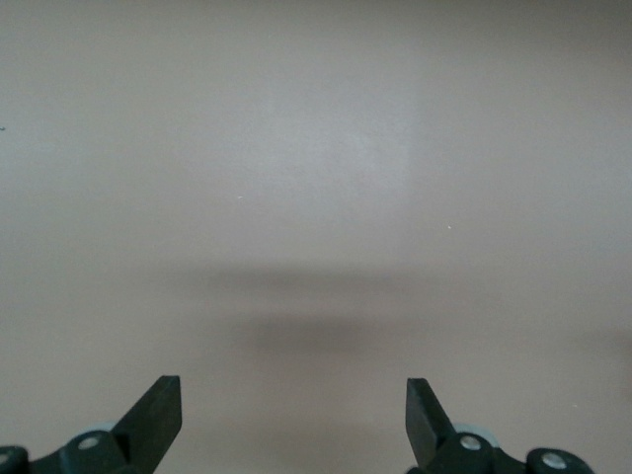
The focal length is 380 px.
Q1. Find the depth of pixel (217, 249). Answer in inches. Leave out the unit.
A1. 19.6

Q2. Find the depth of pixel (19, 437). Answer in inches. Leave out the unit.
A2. 20.5

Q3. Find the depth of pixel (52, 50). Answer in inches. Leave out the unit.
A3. 18.5

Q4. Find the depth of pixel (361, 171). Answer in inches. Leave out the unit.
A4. 19.3

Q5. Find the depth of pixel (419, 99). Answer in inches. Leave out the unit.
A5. 18.9

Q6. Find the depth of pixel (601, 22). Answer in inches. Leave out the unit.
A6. 18.6

